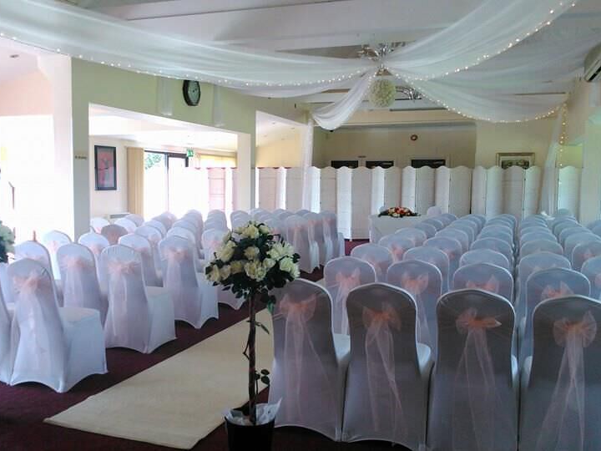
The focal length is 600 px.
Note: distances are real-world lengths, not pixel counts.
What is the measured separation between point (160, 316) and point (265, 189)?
10.6 metres

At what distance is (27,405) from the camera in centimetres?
418

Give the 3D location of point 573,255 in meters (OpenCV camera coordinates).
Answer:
(2.68, 0.30, 6.00)

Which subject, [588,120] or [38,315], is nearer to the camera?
[38,315]

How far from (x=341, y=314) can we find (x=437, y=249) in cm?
108

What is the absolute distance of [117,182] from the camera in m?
15.5

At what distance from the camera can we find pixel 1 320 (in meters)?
4.61

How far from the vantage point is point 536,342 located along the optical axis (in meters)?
3.27

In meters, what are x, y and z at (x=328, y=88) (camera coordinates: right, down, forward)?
(0.45, -2.23, 9.76)

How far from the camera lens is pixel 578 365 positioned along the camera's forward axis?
320 cm

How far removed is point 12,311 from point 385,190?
11.9 m

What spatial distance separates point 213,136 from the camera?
17162 millimetres

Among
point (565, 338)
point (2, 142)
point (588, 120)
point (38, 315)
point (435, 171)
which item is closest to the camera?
point (565, 338)

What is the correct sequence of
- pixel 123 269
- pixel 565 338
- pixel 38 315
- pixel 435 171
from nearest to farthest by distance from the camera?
pixel 565 338 < pixel 38 315 < pixel 123 269 < pixel 435 171

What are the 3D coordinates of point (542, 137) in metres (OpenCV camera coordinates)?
(6.52, -2.38, 16.44)

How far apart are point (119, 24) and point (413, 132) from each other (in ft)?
52.3

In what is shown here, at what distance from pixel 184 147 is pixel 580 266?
14598mm

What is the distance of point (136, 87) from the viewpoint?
32.7ft

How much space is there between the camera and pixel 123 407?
419 centimetres

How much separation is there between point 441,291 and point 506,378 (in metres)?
1.44

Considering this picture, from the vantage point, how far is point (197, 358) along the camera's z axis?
17.6ft

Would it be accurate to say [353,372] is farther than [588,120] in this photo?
No

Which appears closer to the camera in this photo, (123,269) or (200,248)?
(123,269)
